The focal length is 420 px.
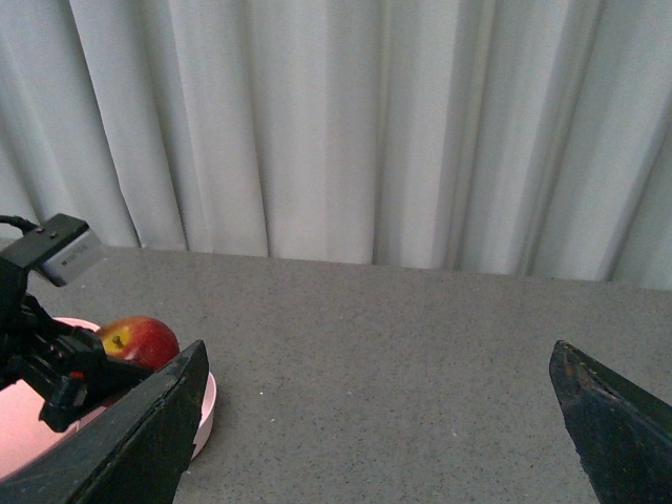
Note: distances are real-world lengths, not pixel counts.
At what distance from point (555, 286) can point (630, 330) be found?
0.365ft

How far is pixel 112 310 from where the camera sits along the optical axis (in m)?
0.58

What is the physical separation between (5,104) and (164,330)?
517mm

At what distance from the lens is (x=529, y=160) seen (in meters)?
0.58

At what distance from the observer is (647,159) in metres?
0.56

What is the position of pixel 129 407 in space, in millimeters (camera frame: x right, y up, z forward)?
(-37, -27, 75)

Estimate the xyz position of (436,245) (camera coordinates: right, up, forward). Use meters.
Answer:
(0.158, 0.019, 0.662)

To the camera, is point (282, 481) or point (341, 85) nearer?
point (282, 481)

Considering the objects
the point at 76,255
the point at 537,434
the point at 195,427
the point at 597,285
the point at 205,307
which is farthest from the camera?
the point at 597,285

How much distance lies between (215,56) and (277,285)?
1.046 ft

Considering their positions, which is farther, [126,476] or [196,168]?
[196,168]

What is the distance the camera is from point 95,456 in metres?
0.06

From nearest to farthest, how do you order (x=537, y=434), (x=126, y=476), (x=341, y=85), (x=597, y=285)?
(x=126, y=476) < (x=537, y=434) < (x=341, y=85) < (x=597, y=285)

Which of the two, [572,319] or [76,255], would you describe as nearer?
[76,255]

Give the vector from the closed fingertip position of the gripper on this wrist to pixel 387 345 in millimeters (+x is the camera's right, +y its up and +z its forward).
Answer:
(55, -86, 412)

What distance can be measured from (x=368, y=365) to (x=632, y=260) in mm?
479

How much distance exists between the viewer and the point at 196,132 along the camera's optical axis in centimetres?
58.3

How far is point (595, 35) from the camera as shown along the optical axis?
1.730 feet

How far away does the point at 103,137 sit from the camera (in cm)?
62.2

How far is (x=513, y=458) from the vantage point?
0.39 metres

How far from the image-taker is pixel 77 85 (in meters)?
0.58

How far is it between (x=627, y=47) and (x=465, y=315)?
0.39 metres

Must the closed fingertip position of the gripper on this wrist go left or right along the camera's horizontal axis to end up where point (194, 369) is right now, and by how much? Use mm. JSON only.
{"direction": "left", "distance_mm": 39}

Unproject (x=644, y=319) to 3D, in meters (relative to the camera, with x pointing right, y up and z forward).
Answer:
(0.411, -0.084, 0.552)

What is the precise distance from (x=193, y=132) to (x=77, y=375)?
402 mm

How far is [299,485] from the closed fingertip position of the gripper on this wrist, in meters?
0.32

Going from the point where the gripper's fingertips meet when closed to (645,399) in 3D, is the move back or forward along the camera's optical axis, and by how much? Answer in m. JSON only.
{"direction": "back", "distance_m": 0.023}
